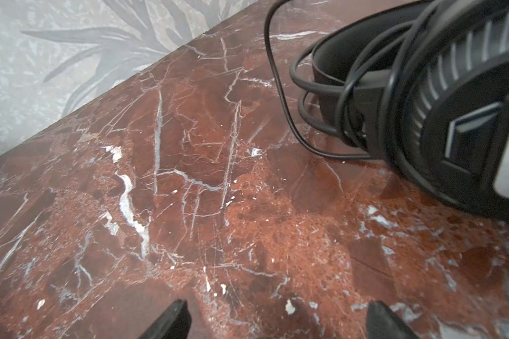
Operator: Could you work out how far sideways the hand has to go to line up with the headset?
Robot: 6.9 centimetres to the right
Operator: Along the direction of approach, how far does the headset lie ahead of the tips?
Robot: 2.5 centimetres
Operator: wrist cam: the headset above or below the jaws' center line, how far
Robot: 7.8 centimetres up
